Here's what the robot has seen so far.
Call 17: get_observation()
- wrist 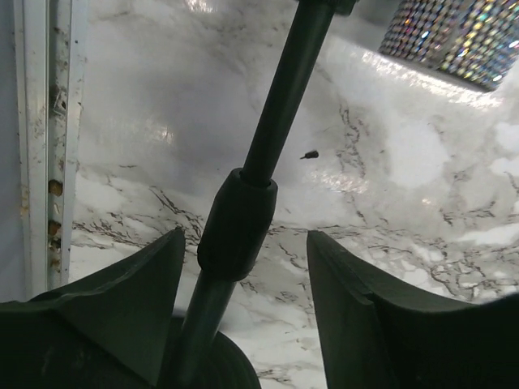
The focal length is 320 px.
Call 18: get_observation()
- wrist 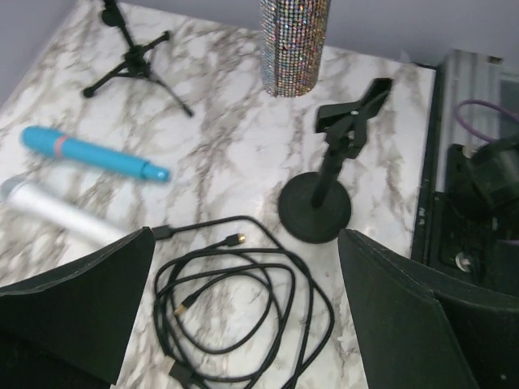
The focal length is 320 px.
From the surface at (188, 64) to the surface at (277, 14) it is 47.0 cm.
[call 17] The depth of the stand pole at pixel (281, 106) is 10.5 cm.
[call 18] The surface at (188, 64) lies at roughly 58.1 cm from the camera.
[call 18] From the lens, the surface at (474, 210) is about 43.0 cm away.
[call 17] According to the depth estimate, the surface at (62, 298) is 6.2 cm from the camera.
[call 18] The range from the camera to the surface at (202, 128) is 53.0 cm.
